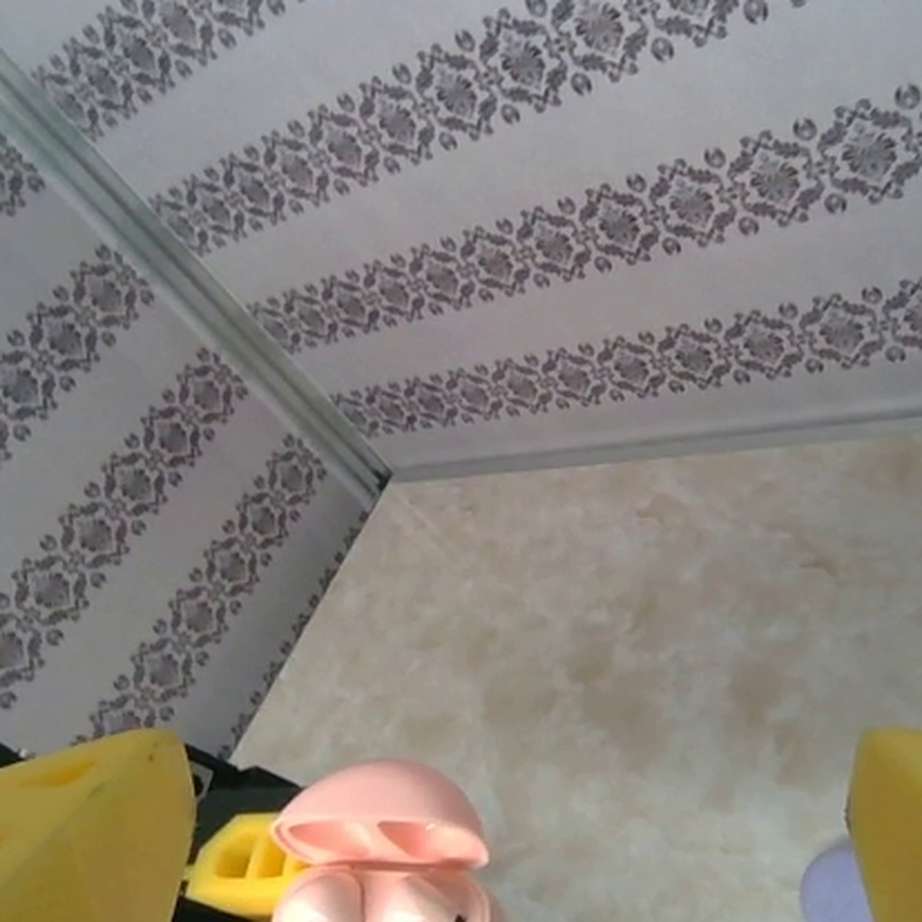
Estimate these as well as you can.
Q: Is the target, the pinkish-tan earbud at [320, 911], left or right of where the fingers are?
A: Left.
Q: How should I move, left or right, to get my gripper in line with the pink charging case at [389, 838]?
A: Left.
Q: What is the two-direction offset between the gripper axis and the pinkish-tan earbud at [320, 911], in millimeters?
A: 39 millimeters to the left, then 86 millimeters down.
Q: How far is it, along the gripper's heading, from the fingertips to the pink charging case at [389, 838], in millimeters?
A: Approximately 56 millimeters.
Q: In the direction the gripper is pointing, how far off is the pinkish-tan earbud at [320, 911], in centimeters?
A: Approximately 4.6 centimeters.
